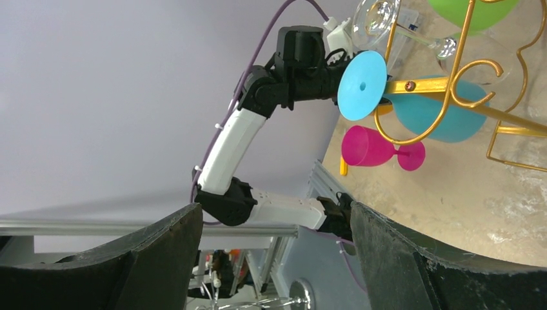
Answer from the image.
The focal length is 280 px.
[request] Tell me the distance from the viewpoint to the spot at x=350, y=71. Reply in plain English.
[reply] The camera sees the spot at x=350, y=71 at a depth of 12.7 in.
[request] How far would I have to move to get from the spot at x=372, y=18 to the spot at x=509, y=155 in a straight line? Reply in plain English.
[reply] The spot at x=372, y=18 and the spot at x=509, y=155 are 14.2 in apart.
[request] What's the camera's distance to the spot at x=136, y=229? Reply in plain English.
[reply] The photo places the spot at x=136, y=229 at a depth of 34.7 in.
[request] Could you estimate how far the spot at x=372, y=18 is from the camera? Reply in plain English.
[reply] The photo places the spot at x=372, y=18 at a depth of 11.6 in.
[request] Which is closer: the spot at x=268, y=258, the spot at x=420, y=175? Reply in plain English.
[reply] Of the two, the spot at x=268, y=258 and the spot at x=420, y=175, the one nearest the camera is the spot at x=420, y=175.
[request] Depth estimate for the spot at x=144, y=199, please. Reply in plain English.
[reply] Relative to the camera, the spot at x=144, y=199 sits at a depth of 33.7 in.
